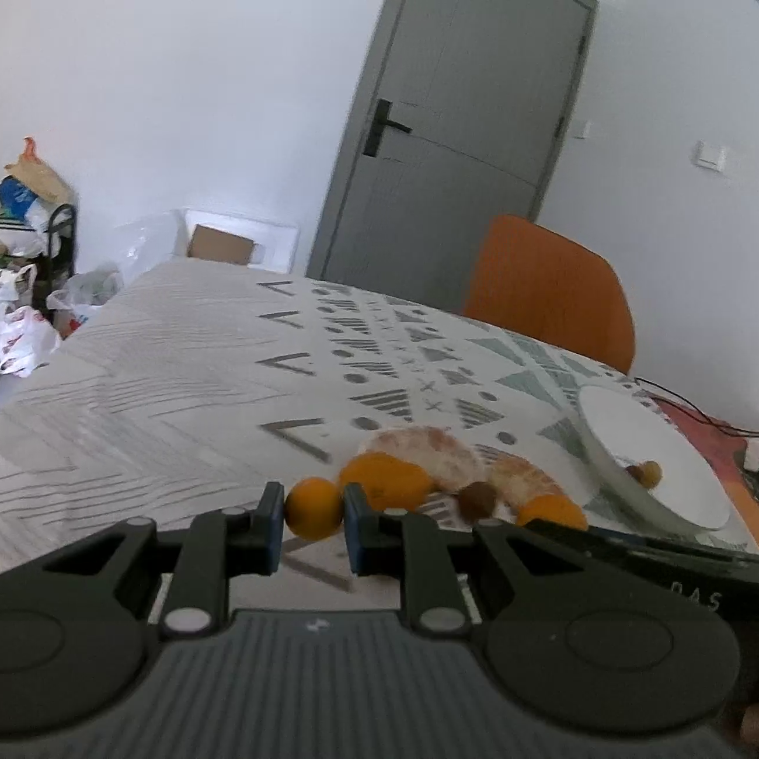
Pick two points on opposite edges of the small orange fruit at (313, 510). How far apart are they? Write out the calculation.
Actual size ≈ 2.1 cm
Edges: (308, 478), (318, 540)
Apparent size = sqrt((318 - 308)^2 + (540 - 478)^2) = 63 px
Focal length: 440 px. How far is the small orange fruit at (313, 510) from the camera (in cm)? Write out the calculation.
Distance from the camera = focal length * actual size / apparent size = 440 * 2.1 / 63 = 14.7 cm
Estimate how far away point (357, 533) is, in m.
0.105
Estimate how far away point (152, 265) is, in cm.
145.3
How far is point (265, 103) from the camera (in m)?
1.356
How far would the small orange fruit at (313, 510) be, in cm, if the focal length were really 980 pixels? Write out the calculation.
Distance from the camera = focal length * actual size / apparent size = 980 * 2.1 / 63 = 32.7 cm
